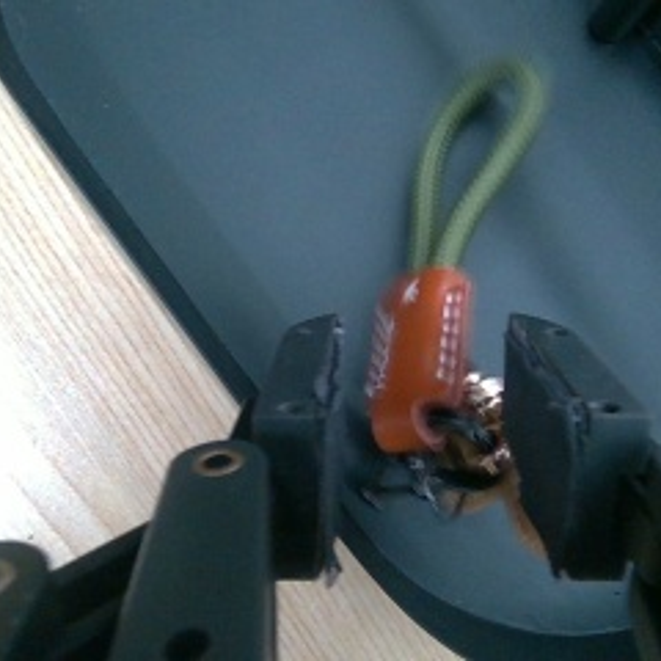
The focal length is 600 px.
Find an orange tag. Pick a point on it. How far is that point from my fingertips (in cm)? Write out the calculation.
Where the fingertips would meet: pixel (420, 364), depth ≈ 11.2 cm
Orange tag: pixel (420, 348), depth ≈ 13.3 cm
Forward = object depth - fingertip depth = 13.3 - 11.2 = 2.1 cm
Right of the fingertips ≈ 0.1 cm
Down from the fingertips ≈ -0.2 cm
Straight-line distance = sqrt(forward^2 + right^2 + down^2) = sqrt(2.1^2 + 0.1^2 + (-0.2)^2) = 2.1 cm
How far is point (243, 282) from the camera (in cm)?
16.2
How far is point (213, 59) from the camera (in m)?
0.164
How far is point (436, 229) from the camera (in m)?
0.164
